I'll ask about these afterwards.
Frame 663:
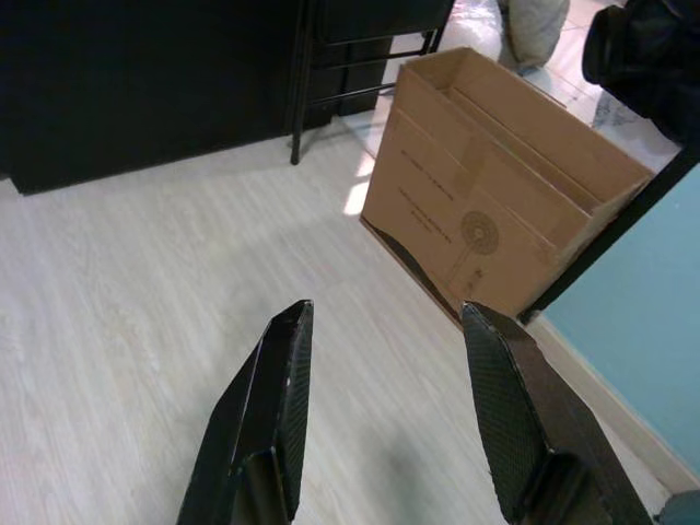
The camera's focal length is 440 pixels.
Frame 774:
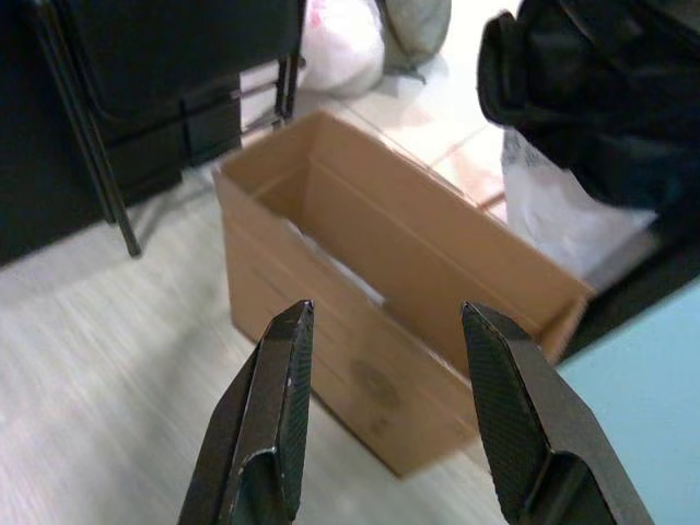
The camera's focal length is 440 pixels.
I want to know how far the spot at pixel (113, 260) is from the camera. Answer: 85.9 centimetres
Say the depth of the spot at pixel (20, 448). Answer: 65.7 centimetres
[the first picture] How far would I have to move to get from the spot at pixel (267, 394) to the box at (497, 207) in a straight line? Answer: 71.6 centimetres
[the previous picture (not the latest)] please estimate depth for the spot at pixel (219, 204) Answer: 103.1 centimetres
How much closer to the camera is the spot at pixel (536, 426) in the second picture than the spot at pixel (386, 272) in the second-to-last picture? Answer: 93.4 centimetres
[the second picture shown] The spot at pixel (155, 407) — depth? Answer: 72.2 centimetres
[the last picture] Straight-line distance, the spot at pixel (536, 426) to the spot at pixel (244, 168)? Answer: 52.4 centimetres
